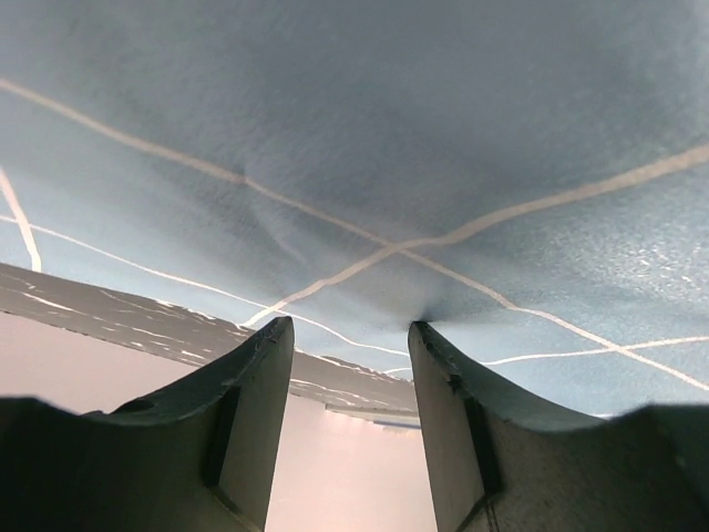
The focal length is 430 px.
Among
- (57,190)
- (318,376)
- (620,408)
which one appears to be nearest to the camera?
(57,190)

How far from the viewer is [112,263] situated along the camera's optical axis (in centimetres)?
16.3

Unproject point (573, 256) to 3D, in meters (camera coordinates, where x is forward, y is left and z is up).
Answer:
(0.099, -0.050, 0.003)

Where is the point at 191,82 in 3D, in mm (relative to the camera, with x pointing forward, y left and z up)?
(78, 30, 34)

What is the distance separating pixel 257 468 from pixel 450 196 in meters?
0.073

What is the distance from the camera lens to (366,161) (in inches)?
3.40

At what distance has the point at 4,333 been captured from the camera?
370 millimetres

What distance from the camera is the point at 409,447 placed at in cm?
65.7

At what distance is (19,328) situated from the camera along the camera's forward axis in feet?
1.233

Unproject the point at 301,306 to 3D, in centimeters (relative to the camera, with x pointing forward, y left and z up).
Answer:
(16.7, 2.1, -1.4)

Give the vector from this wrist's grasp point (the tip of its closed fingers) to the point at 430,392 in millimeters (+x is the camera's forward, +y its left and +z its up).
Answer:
(-37, -21, -13)

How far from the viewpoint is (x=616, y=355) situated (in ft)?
0.465

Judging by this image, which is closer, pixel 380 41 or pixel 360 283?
pixel 380 41

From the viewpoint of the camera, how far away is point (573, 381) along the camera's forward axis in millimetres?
171

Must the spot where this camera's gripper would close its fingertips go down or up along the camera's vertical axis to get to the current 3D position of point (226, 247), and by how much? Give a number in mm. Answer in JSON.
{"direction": "up", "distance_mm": 26}

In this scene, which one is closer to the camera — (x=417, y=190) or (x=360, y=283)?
(x=417, y=190)

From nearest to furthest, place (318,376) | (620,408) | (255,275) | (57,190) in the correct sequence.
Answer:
(57,190)
(255,275)
(620,408)
(318,376)

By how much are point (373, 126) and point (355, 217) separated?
0.094 feet

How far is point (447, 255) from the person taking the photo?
109 millimetres

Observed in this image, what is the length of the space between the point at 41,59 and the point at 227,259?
0.075 m

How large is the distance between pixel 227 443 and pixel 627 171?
0.084 m

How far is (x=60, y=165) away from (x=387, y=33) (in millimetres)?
90

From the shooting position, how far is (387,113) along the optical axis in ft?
0.247

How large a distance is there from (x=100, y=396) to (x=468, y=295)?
1.345 feet

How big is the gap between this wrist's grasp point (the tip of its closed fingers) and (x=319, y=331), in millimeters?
44

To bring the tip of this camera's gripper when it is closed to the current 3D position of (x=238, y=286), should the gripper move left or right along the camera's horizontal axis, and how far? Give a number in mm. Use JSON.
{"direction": "left", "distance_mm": 42}

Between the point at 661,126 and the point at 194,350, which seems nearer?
the point at 661,126
